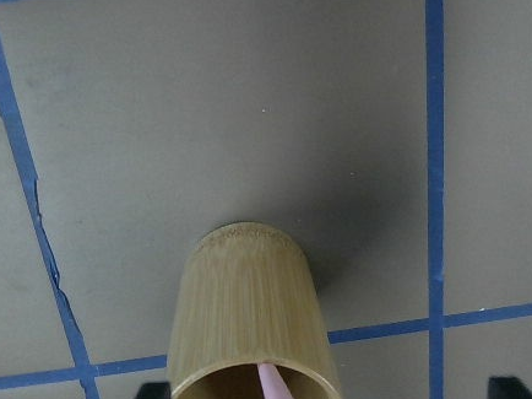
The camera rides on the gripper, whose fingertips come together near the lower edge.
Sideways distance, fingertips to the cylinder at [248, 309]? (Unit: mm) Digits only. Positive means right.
-29
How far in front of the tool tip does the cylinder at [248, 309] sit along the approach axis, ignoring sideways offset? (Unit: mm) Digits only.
103
